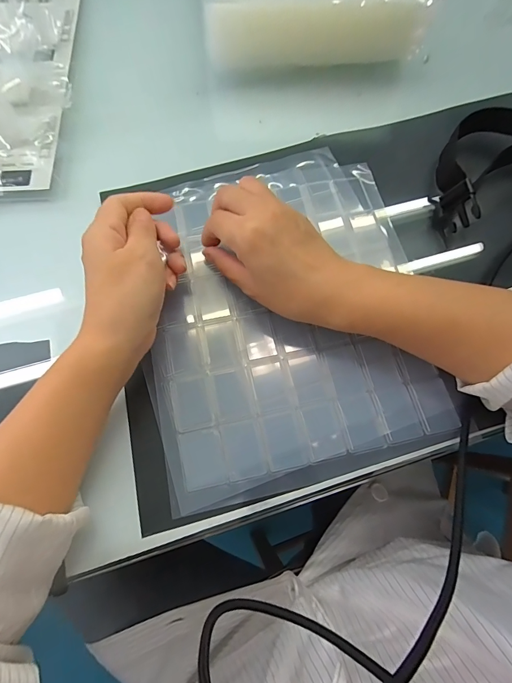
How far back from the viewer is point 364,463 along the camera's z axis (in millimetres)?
257

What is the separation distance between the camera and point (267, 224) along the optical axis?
234 millimetres

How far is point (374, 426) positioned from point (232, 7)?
414 mm

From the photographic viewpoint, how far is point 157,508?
0.248 m

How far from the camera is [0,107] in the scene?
0.353 metres

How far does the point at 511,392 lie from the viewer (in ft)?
0.730

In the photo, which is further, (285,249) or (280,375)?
(280,375)

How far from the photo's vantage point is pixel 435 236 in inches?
14.17

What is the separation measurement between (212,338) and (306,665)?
9.56 inches

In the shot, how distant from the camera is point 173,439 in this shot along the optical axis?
0.849 ft

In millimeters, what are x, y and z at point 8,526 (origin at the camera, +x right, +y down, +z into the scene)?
(-129, 97, 180)

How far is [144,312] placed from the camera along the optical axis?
0.755 ft

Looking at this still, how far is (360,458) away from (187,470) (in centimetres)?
12.9

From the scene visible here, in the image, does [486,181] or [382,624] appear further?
[486,181]

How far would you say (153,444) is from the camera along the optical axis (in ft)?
0.855

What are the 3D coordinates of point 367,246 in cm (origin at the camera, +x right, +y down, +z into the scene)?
(10.3, -8.8, 32.0)

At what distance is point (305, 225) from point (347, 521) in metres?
0.302

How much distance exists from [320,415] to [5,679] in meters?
0.230

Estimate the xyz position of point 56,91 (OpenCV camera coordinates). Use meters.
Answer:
(-0.218, -0.273, 0.376)

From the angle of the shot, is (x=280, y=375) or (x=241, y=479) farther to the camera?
(x=280, y=375)

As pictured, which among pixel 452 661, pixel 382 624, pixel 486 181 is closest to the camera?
pixel 452 661

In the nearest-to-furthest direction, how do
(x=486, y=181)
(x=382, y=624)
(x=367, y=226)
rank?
(x=382, y=624), (x=367, y=226), (x=486, y=181)

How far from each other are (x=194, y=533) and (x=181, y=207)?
279mm
